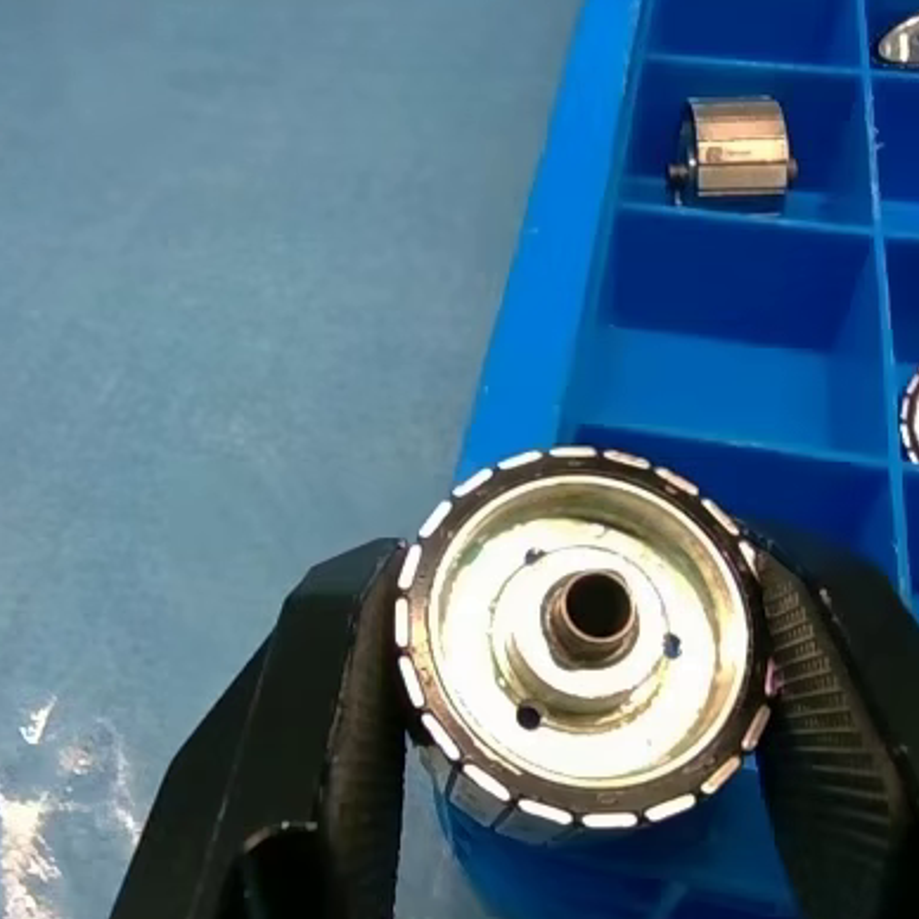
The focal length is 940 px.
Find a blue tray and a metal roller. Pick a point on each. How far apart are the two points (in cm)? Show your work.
Blue tray: pixel (742, 351), depth ≈ 20.1 cm
Metal roller: pixel (579, 626), depth ≈ 9.0 cm
Difference across the image ≈ 6.0 cm
Depth difference = 20.1 − 9.0 = 11.1 cm
Straight-line distance = √(difference across the image² + depth difference²) = √(6.0² + 11.1²) = 12.6 cm
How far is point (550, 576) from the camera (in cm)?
9.2
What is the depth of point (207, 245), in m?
0.236
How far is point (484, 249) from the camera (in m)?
0.231
